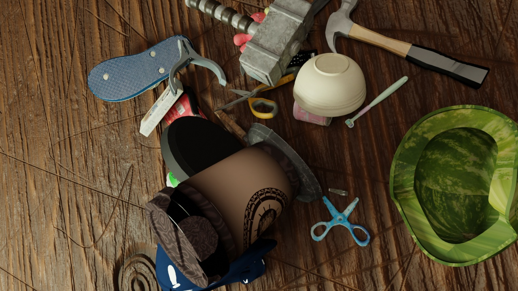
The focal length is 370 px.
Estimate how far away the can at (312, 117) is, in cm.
80.0
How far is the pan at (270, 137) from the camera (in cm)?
80.0
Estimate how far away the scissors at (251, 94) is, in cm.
81.8
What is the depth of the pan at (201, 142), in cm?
83.2
